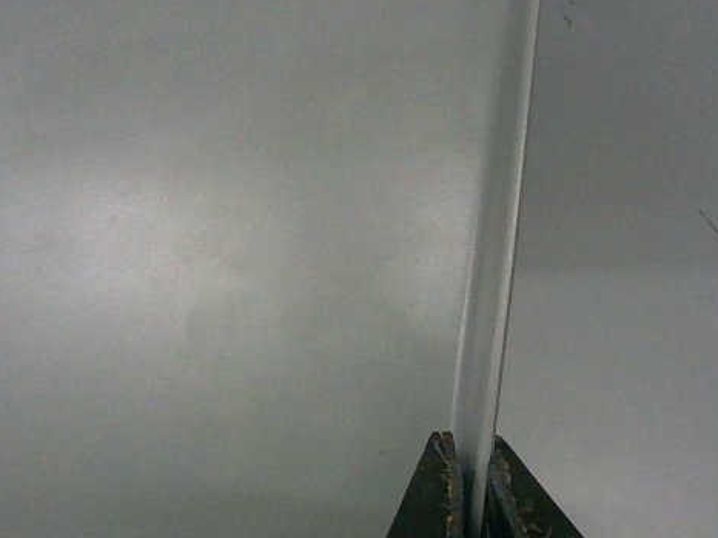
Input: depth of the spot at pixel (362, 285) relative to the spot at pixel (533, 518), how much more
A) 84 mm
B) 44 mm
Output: B
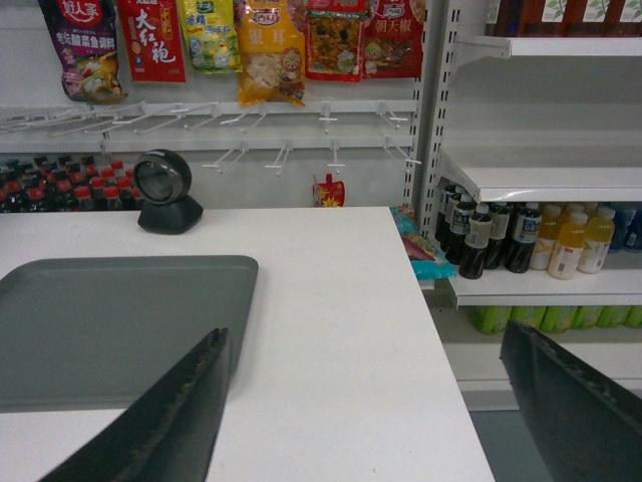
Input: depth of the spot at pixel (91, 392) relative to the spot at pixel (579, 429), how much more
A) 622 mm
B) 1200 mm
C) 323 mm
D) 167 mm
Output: C
